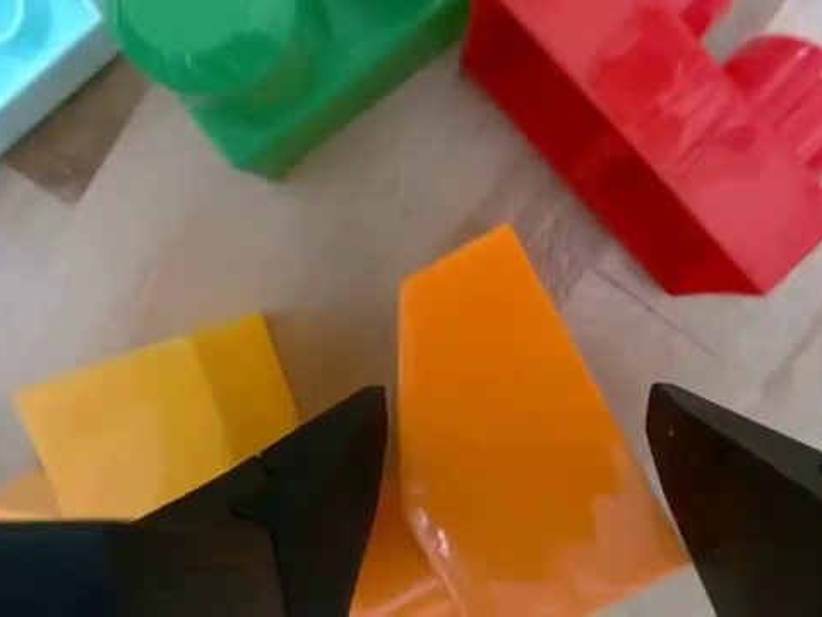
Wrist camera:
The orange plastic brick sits 26 millimeters from the gripper's fingertips.
